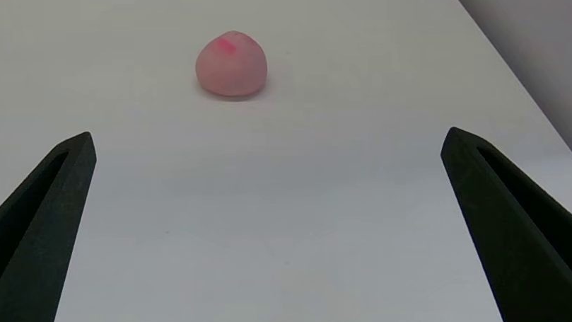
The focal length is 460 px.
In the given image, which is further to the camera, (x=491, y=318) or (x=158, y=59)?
(x=158, y=59)

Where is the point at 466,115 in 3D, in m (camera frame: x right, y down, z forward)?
(0.155, -0.040, 0.422)

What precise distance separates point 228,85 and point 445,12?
30.3cm

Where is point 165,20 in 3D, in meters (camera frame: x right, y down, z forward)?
(-0.143, -0.166, 0.525)

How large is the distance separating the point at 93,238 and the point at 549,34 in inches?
17.74

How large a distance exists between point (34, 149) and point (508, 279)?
0.365 meters

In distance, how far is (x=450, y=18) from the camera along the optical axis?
21.70 inches

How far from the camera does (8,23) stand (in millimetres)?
506

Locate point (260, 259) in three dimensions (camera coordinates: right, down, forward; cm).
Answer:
(-1.8, 6.4, 30.0)

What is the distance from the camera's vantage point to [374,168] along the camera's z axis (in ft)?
1.205

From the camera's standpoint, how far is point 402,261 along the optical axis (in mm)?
308

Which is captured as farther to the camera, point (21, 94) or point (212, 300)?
point (21, 94)

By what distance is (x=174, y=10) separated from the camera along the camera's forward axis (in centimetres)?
54.0

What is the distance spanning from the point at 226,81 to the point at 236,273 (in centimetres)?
18.1

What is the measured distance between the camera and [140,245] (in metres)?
0.300

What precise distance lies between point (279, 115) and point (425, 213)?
0.147m

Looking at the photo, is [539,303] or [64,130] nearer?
[539,303]

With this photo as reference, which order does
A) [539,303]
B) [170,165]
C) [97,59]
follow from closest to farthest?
[539,303]
[170,165]
[97,59]

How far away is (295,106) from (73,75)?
8.92 inches

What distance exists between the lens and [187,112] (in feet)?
1.328

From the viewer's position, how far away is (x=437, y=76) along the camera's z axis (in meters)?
0.464

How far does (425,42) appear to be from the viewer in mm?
510

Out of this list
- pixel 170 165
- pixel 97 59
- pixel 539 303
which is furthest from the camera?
pixel 97 59
